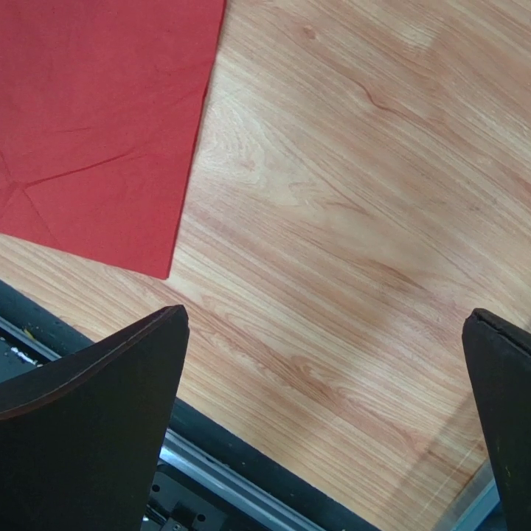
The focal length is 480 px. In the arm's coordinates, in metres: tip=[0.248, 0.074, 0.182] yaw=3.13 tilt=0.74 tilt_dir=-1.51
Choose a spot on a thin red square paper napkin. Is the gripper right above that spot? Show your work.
Thin red square paper napkin: pixel (63, 82)
Going straight down, the gripper lands at: (341, 254)
Error right in the picture ≈ -0.185 m
Error up in the picture ≈ 0.115 m
Picture right, in the arm's axes = (cos(yaw), sin(yaw)) = (cos(3.13), sin(3.13)) = (-1.000, 0.012)
Picture up, in the arm's axes = (-sin(yaw), cos(yaw)) = (-0.012, -1.000)
Move = error right · picture right + error up · picture up = -0.185 · (-1.000, 0.012) + 0.115 · (-0.012, -1.000) = (0.184, -0.117) m
Target = tip + move = (0.248, 0.074) + (0.184, -0.117) = (0.432, -0.043) m
Distance to move = √(0.184² + (-0.117)²) = 0.218 m
Lined up (within 0.02 m)? 0.218 ≥ 0.02, so no
